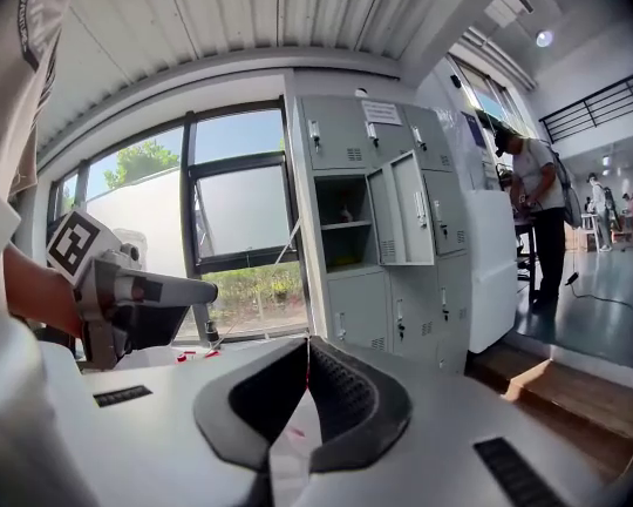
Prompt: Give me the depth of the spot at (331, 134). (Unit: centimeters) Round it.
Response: About 73 cm

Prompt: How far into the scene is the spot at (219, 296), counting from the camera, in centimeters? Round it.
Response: About 137 cm

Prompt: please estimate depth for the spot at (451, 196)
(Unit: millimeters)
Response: About 825 mm

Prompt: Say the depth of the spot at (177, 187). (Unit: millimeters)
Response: About 1271 mm

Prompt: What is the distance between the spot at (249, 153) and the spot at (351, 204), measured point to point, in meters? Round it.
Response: About 1.06 m

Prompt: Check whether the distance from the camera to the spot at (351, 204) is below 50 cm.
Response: No

